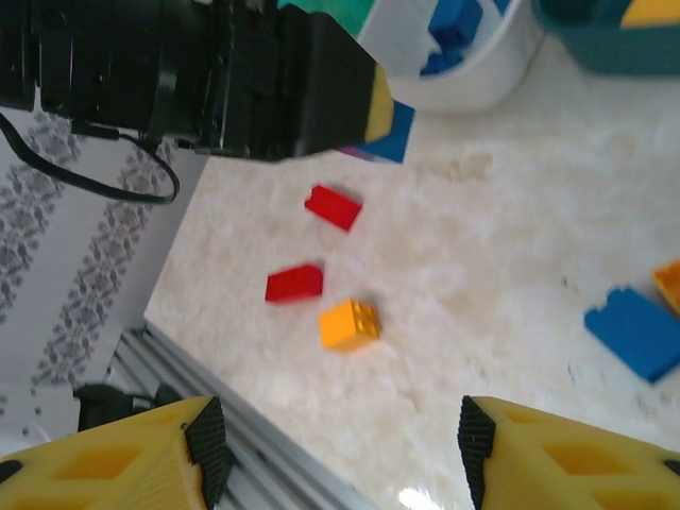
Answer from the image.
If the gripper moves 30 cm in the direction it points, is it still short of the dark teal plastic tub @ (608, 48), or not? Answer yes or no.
no

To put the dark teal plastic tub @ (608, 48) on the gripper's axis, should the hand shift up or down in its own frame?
up

